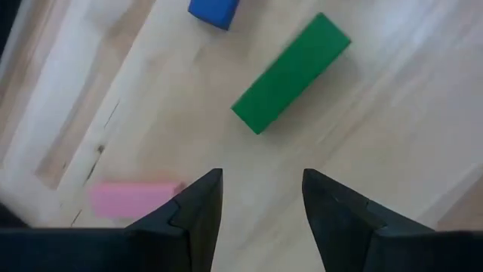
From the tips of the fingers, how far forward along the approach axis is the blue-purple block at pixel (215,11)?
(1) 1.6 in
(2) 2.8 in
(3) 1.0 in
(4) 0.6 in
2
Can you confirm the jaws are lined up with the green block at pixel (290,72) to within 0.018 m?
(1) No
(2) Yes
1
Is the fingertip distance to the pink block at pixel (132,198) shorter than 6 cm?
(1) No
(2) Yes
1
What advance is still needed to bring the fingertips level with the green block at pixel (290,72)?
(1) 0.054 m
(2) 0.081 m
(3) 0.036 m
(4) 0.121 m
1
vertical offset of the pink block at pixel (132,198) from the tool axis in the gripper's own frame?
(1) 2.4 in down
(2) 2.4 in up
1
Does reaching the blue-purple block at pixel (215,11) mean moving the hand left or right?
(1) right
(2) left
2
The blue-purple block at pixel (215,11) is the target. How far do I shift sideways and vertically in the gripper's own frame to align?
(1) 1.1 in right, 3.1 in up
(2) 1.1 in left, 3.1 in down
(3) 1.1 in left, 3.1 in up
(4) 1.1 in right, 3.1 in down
3
